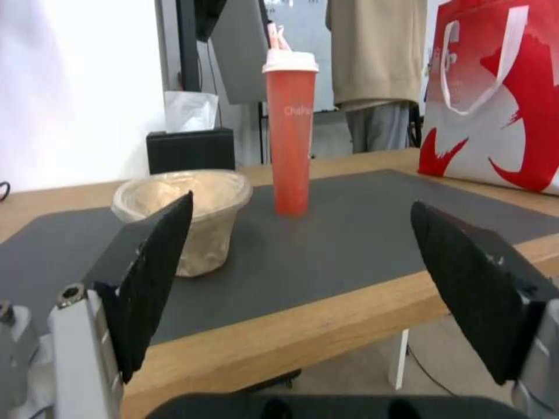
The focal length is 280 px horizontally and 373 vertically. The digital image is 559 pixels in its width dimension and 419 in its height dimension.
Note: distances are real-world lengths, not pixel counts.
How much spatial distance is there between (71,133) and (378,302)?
777 mm

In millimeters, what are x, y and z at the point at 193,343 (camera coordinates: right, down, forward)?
(-71, 83, 235)

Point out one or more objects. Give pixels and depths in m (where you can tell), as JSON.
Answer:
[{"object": "beige shallow bowl", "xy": [192, 209]}, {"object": "white lid", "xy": [290, 61], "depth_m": 0.402}]

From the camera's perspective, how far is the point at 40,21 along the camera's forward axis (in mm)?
644

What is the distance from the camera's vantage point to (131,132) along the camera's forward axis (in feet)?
2.424

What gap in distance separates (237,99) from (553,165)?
1776 mm

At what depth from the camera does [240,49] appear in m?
1.755

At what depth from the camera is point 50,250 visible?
0.380 metres

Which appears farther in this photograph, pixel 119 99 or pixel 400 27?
pixel 400 27

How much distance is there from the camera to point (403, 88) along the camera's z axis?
1.132 meters

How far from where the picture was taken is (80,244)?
1.302 ft

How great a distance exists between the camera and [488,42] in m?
0.481

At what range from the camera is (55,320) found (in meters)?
0.068

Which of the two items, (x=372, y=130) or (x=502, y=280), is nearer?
(x=502, y=280)

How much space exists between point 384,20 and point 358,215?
904 millimetres

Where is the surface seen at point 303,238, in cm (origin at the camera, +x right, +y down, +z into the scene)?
(3.6, 2.8, 39.1)

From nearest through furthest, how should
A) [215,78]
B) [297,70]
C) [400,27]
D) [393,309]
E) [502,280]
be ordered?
1. [502,280]
2. [393,309]
3. [297,70]
4. [400,27]
5. [215,78]

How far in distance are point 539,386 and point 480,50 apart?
0.574 m
